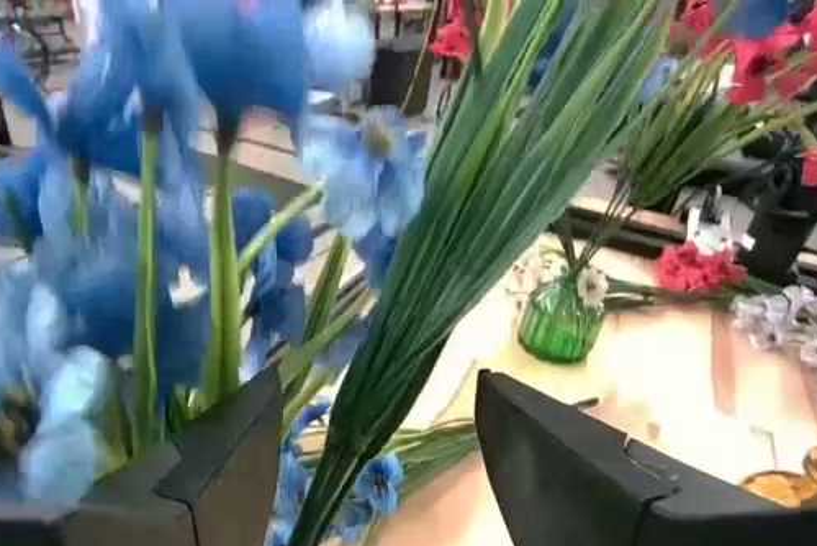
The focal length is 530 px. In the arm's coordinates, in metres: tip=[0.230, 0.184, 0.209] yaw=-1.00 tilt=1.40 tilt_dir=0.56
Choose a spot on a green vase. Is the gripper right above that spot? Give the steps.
Green vase: pixel (560, 327)
Spot straight below the gripper: below the image
Error right in the image ≈ 0.201 m
Error up in the image ≈ 0.314 m
Image right, in the arm's axes = (cos(yaw), sin(yaw)) = (cos(-1.00), sin(-1.00)) = (0.540, -0.841)
Image up, in the arm's axes = (-sin(yaw), cos(yaw)) = (0.841, 0.540)
Move = error right × image right + error up × image up = 0.201 × (0.540, -0.841) + 0.314 × (0.841, 0.540) = (0.373, 0.001) m
Target = tip + move = (0.230, 0.184) + (0.373, 0.001) = (0.603, 0.185) m
Distance to move = √(0.373² + 0.001²) = 0.373 m
Lined up (within 0.02 m)? 0.373 ≥ 0.02, so no
